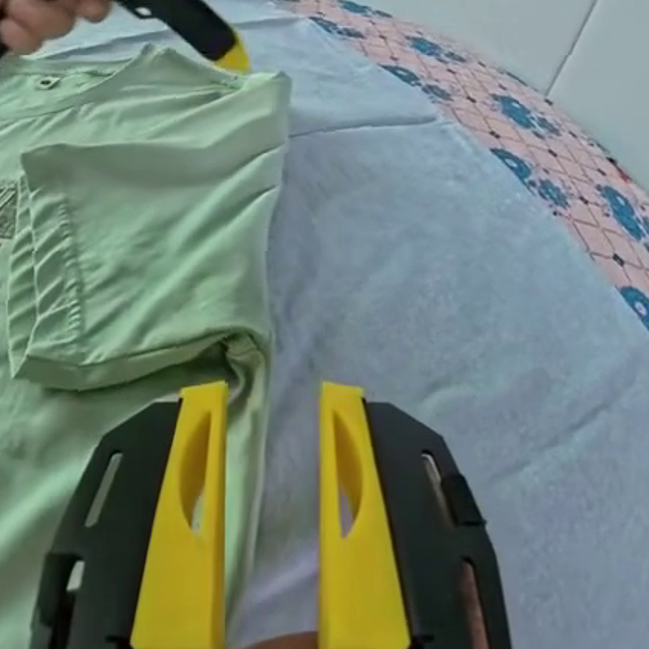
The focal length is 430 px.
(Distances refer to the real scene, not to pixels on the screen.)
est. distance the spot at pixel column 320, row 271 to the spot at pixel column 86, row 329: 14.5 cm.
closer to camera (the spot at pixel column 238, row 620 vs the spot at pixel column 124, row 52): The spot at pixel column 238, row 620.
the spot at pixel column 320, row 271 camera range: 27.2 cm.
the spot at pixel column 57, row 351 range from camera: 19.6 cm.
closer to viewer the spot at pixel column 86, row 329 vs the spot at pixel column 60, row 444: The spot at pixel column 60, row 444.
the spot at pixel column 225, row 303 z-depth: 22.3 cm.
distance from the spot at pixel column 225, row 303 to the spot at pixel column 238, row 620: 15.6 cm.
